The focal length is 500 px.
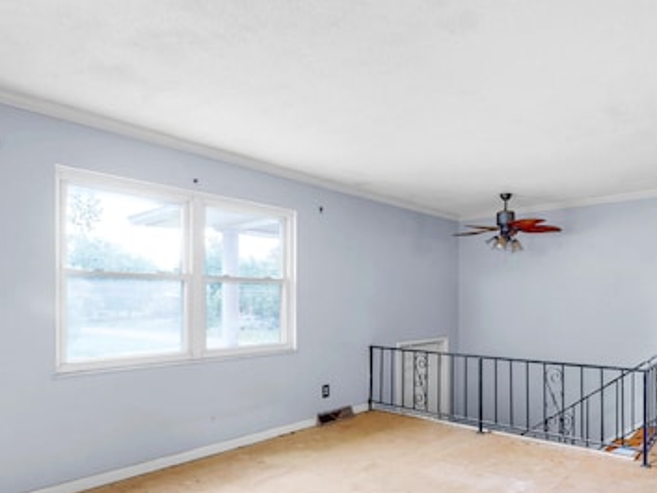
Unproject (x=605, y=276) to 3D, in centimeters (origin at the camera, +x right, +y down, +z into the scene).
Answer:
(327, 34, 535)

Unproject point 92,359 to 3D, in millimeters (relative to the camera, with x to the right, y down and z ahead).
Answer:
(-1561, 795, 3818)

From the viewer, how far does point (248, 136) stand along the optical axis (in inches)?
158

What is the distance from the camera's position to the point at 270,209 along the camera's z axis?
490 centimetres

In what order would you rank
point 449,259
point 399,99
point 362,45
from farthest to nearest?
point 449,259 → point 399,99 → point 362,45

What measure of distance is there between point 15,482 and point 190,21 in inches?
115

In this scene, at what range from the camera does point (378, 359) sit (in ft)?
18.5

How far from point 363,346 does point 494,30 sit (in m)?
3.95

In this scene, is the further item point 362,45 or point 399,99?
point 399,99

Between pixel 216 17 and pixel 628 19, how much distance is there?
5.84 ft

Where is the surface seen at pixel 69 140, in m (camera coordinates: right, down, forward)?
(-1.64, -0.69, 3.80)

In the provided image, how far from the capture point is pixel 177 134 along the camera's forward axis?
4096 millimetres

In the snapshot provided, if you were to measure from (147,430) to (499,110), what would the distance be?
11.1 ft

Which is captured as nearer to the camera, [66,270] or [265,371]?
[66,270]

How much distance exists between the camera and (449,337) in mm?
6697

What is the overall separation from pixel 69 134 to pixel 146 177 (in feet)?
1.74

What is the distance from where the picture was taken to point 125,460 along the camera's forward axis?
3.84 m

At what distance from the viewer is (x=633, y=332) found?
5.07 m

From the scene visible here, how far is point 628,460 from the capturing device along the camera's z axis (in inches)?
131

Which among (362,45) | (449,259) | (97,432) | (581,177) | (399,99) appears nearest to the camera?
(362,45)

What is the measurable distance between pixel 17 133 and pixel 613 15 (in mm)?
3483

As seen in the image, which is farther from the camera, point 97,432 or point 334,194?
point 334,194

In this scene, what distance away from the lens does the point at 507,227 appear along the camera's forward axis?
4.98 m
